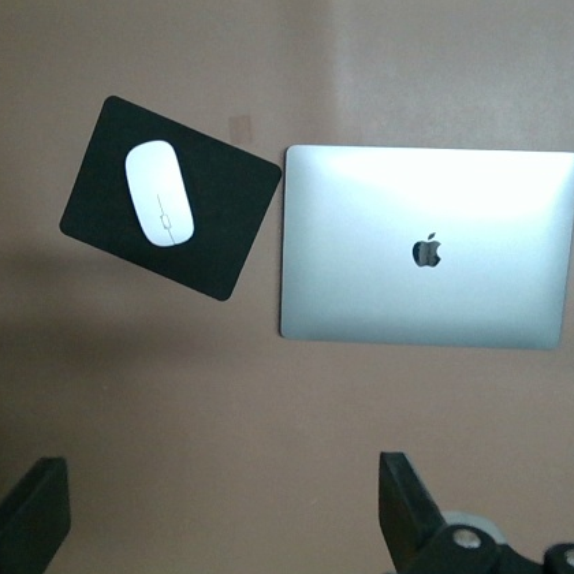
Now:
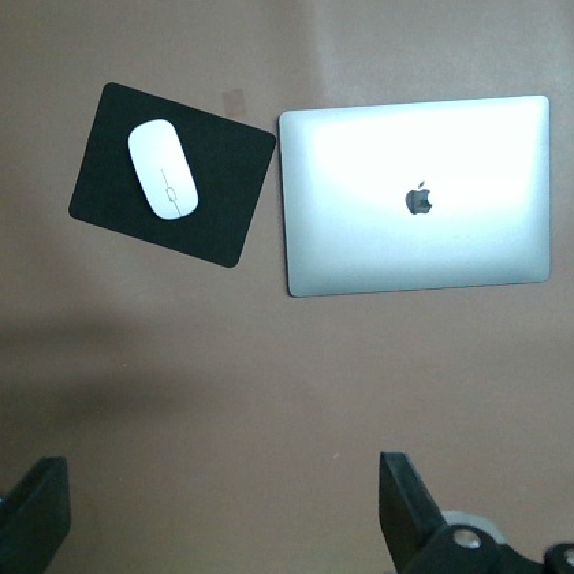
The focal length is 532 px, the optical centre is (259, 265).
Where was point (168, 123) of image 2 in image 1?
[169, 145]
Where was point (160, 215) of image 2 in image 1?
[153, 241]
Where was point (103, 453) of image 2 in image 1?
[77, 472]
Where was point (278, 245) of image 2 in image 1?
[273, 283]
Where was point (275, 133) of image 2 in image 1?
[281, 165]
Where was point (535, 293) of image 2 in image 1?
[540, 360]
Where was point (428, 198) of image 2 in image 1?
[437, 251]
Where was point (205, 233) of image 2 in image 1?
[198, 263]
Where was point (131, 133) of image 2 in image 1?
[130, 152]
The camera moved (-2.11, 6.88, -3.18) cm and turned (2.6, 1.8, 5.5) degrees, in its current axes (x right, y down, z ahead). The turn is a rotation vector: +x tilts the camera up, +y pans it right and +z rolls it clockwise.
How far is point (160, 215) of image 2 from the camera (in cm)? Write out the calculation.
Same point in image 1: (153, 241)
Lens distortion: small
With the camera's turn undone = (153, 241) rotated by (-2.6, -1.8, -5.5) degrees = (135, 276)
Shift in y = 276 − 215 = 61 px
Pixels from centre = 276 − 265 = 11 px
Depth = (focal length × move down − pixels from centre × move ahead) ÷ shift = (532 × 6.88 − 11 × (-3.18)) ÷ 61 = (3660.16 − (-34.98)) ÷ 61 = 3695.14 ÷ 61 = 60.6 cm
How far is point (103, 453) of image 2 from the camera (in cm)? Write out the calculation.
Same point in image 1: (77, 472)
Lens distortion: small
With the camera's turn undone = (77, 472) rotated by (-2.6, -1.8, -5.5) degrees = (77, 521)
Shift in y = 521 − 453 = 68 px
Pixels from centre = 521 − 265 = 256 px
Depth = (focal length × move down − pixels from centre × move ahead) ÷ shift = (532 × 6.88 − 256 × (-3.18)) ÷ 68 = (3660.16 − (-814.08)) ÷ 68 = 4474.24 ÷ 68 = 65.8 cm
